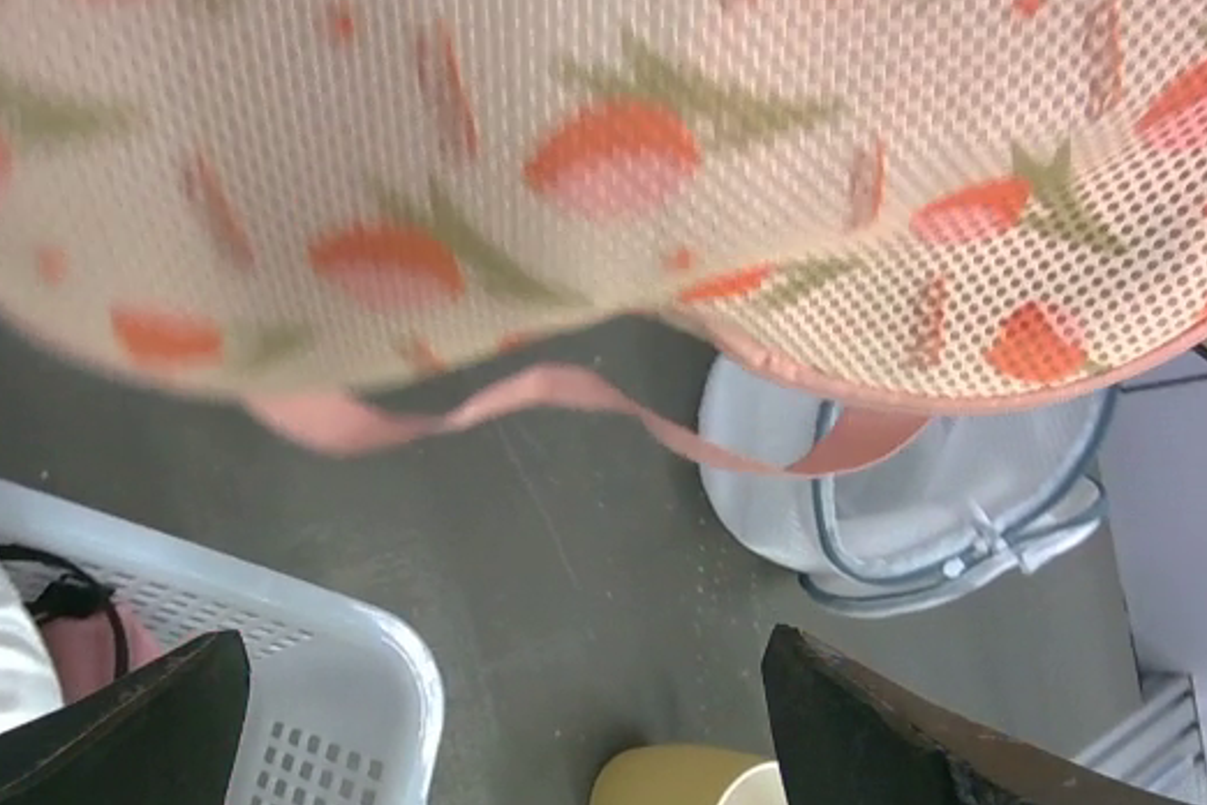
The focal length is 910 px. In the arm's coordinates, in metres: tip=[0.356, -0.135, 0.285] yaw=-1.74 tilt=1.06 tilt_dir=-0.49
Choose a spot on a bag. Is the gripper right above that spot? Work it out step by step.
Bag: pixel (988, 496)
Where the gripper would land: (197, 642)
Error right in the picture ≈ 0.350 m
Error up in the picture ≈ 0.071 m
Picture right, in the arm's axes = (cos(yaw), sin(yaw)) = (cos(-1.74), sin(-1.74)) = (-0.168, -0.986)
Picture up, in the arm's axes = (-sin(yaw), cos(yaw)) = (0.986, -0.168)
Move = error right × picture right + error up × picture up = 0.350 × (-0.168, -0.986) + 0.071 × (0.986, -0.168) = (0.011, -0.357) m
Goal = tip + move = (0.356, -0.135) + (0.011, -0.357) = (0.367, -0.492) m
Length of the move = √(0.011² + (-0.357)²) = 0.357 m
Lined up (within 0.02 m)? 0.357 ≥ 0.02, so no
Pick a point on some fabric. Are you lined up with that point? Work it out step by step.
Fabric: pixel (923, 195)
Where the gripper would land: (197, 642)
Error right in the picture ≈ 0.087 m
Error up in the picture ≈ 0.092 m
Picture right, in the arm's axes = (cos(yaw), sin(yaw)) = (cos(-1.74), sin(-1.74)) = (-0.168, -0.986)
Picture up, in the arm's axes = (-sin(yaw), cos(yaw)) = (0.986, -0.168)
Move = error right × picture right + error up × picture up = 0.087 × (-0.168, -0.986) + 0.092 × (0.986, -0.168) = (0.076, -0.101) m
Goal = tip + move = (0.356, -0.135) + (0.076, -0.101) = (0.432, -0.236) m
Length of the move = √(0.076² + (-0.101)²) = 0.126 m
Lined up (within 0.02 m)? 0.126 ≥ 0.02, so no
